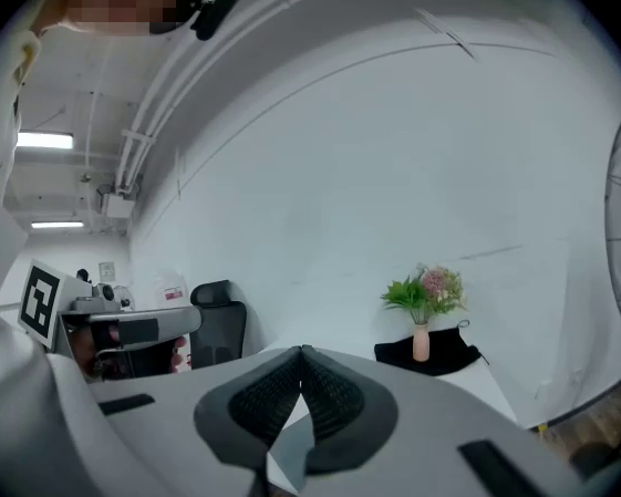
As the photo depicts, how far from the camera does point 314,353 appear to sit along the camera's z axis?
0.09 m

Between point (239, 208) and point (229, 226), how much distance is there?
0.14m

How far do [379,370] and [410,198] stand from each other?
25.16 inches

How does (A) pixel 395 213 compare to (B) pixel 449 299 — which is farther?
(A) pixel 395 213

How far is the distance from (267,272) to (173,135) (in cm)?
246.1

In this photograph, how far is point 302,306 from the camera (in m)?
0.76

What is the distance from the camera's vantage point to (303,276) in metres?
0.75

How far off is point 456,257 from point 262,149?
106.4 centimetres

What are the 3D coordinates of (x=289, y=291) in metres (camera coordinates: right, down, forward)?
(-0.102, 0.210, 0.790)

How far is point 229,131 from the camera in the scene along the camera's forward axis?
1042 millimetres

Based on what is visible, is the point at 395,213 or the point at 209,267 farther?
the point at 209,267

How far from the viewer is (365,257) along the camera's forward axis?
24.93 inches

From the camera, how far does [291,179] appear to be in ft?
2.60

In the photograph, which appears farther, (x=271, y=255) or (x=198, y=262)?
(x=198, y=262)

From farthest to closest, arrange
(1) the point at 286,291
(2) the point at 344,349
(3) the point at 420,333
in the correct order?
1. (1) the point at 286,291
2. (2) the point at 344,349
3. (3) the point at 420,333

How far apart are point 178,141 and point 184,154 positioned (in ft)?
1.34

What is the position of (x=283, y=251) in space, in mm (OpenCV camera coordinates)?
(-129, 16, 806)

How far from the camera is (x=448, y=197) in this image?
0.50 m

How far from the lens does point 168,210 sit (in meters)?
1.51

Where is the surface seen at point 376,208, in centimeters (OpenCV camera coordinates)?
(25.4, -15.5, 61.7)

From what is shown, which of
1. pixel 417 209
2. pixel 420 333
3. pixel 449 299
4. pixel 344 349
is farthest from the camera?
pixel 344 349

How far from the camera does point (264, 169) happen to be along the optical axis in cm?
87.7

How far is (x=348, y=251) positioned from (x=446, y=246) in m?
0.37
